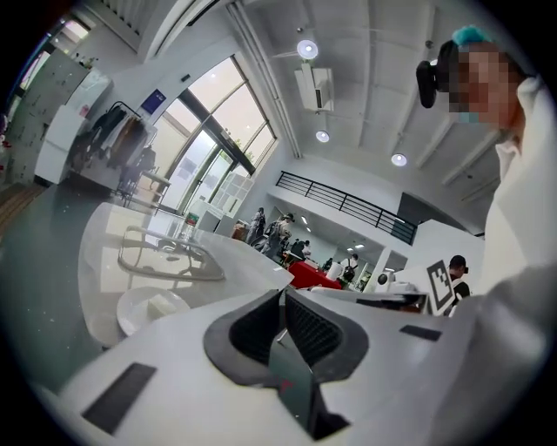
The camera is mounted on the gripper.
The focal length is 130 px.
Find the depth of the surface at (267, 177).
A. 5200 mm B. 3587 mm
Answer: A
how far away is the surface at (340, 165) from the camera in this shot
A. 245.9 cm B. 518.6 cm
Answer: B
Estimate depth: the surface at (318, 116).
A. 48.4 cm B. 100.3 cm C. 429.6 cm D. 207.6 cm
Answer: C
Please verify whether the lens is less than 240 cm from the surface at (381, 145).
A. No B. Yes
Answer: A
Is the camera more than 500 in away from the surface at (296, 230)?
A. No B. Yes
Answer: A
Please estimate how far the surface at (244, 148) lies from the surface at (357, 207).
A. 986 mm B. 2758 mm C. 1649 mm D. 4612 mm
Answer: D
